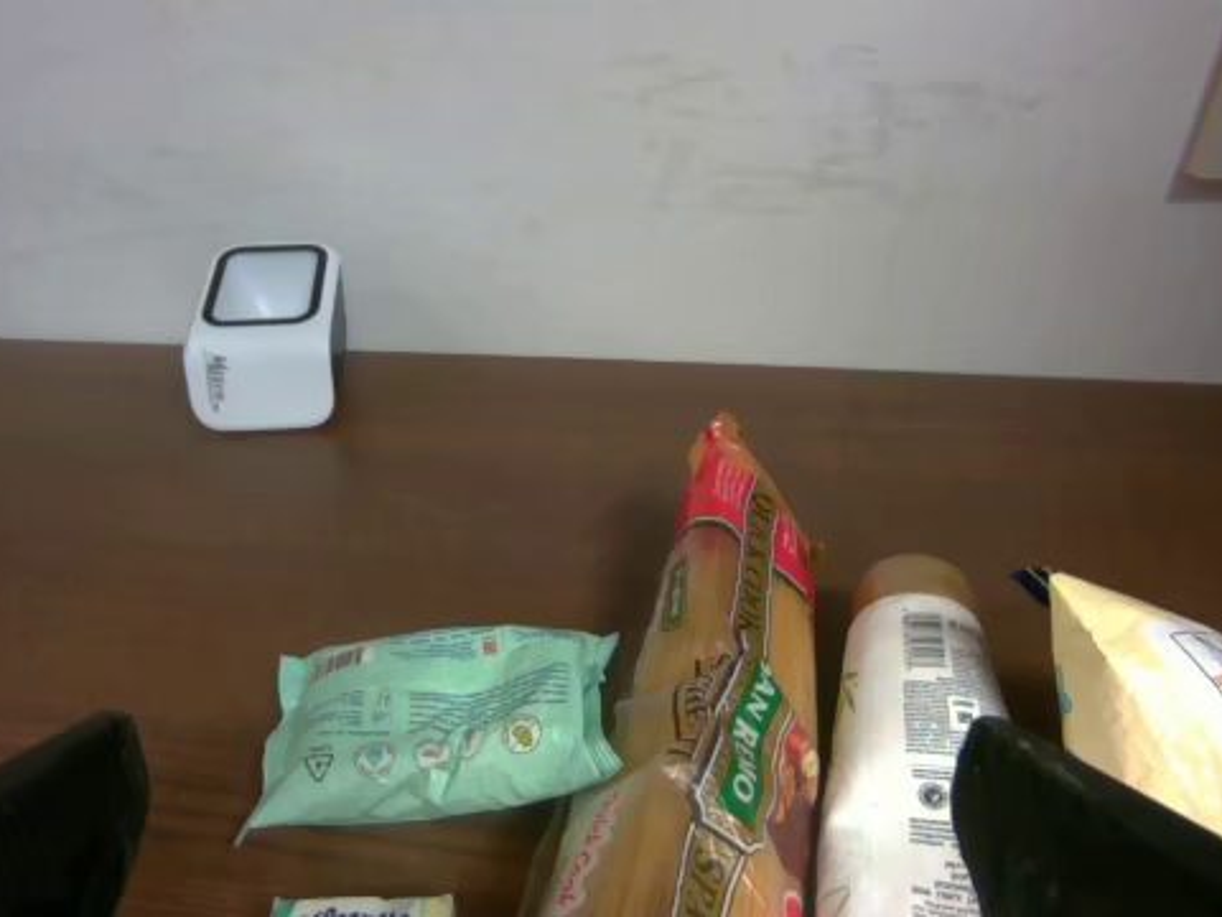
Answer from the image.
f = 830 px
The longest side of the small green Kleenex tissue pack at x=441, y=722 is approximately five inches.
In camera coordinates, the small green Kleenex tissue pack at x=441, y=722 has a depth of eleven inches.
